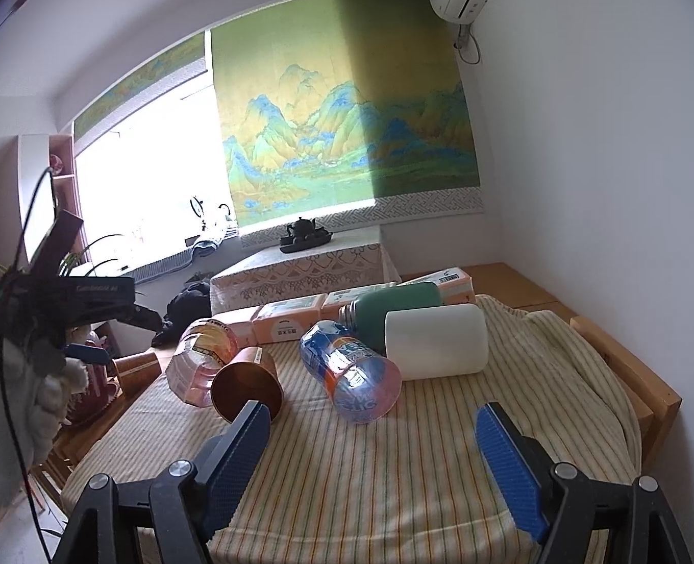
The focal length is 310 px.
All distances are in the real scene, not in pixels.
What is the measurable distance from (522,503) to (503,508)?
0.130 metres

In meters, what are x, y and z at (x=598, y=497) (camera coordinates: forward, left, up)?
(0.048, -0.066, -0.055)

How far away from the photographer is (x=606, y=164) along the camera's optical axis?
0.644 meters

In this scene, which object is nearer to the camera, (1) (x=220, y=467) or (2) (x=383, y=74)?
(1) (x=220, y=467)

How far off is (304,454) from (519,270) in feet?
5.284

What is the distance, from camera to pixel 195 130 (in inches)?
91.69

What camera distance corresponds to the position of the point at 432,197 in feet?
5.600

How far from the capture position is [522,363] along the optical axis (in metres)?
0.288

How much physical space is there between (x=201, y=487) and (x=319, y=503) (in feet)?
0.531

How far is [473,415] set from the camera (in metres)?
0.238

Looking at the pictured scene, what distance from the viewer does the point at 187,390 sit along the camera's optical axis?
32.2 centimetres

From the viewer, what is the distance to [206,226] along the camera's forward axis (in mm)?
2566

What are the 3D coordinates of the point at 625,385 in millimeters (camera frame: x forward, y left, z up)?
(228, -303, -103)

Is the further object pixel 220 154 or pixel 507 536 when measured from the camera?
pixel 220 154

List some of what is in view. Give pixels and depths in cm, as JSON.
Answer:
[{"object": "white cup", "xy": [437, 341], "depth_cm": 28.3}, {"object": "orange cup", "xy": [248, 382], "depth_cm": 29.2}, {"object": "soda bottle", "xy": [352, 369], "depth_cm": 25.2}]

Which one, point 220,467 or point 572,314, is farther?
point 572,314

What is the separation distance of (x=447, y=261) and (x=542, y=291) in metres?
0.670

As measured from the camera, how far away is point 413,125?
1.596 meters
